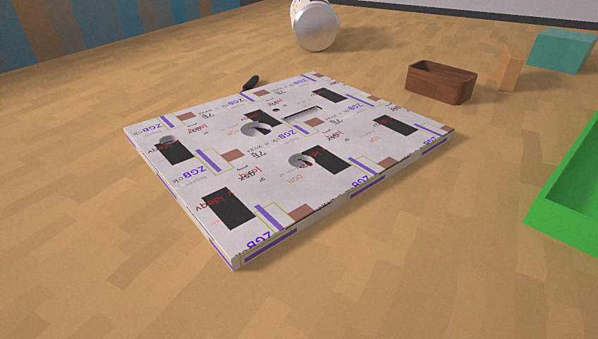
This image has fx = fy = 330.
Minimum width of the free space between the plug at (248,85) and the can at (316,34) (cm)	11.4
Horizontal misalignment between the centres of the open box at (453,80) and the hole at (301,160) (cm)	20.9
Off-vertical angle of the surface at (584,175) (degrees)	90
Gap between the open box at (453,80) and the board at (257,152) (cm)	5.8
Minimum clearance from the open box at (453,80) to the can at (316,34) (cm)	13.8
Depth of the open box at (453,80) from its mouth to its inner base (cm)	2.3
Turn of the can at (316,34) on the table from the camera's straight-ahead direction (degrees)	3
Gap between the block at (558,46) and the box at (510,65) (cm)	6.6
